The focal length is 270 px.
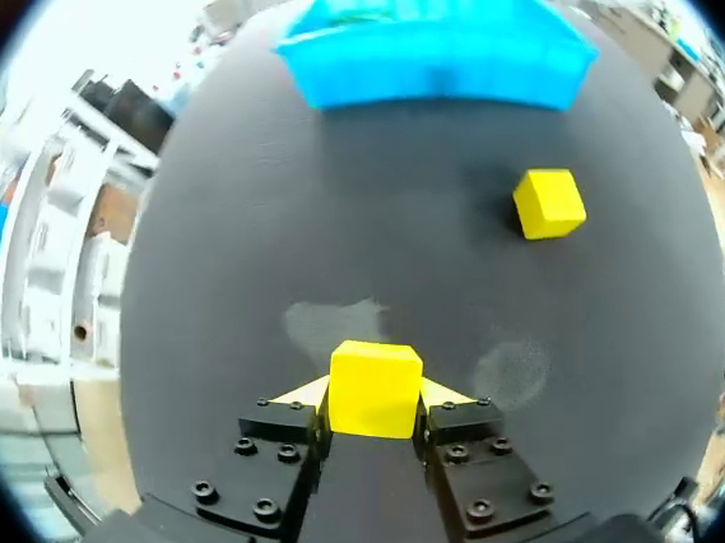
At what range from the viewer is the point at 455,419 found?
6.8cm

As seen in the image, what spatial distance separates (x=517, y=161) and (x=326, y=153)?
5.36 inches

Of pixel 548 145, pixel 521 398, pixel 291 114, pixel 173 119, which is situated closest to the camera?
pixel 521 398

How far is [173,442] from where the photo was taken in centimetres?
15.3

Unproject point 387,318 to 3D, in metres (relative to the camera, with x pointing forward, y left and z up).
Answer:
(0.146, -0.014, -0.026)

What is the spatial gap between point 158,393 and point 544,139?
37.9cm

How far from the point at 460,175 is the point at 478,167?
15 mm

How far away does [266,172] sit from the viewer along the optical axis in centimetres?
18.9

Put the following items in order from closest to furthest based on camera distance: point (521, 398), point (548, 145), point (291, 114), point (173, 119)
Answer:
point (521, 398)
point (548, 145)
point (291, 114)
point (173, 119)

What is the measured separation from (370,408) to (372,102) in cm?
20.8

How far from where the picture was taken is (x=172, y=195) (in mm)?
212

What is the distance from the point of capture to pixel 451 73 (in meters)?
0.144

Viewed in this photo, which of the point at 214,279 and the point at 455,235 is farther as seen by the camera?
the point at 214,279

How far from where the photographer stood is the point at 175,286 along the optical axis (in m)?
0.184

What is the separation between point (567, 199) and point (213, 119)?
0.328 m

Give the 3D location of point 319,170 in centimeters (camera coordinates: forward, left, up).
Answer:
(17.9, 3.1, 7.1)

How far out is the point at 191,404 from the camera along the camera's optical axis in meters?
0.158

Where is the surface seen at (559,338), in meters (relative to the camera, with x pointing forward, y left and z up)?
(0.122, -0.115, -0.039)

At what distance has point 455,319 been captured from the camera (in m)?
0.139

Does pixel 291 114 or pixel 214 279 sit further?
pixel 291 114

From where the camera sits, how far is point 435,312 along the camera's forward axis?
14.2cm

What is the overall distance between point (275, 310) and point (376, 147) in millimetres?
129

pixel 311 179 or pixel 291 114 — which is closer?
pixel 311 179
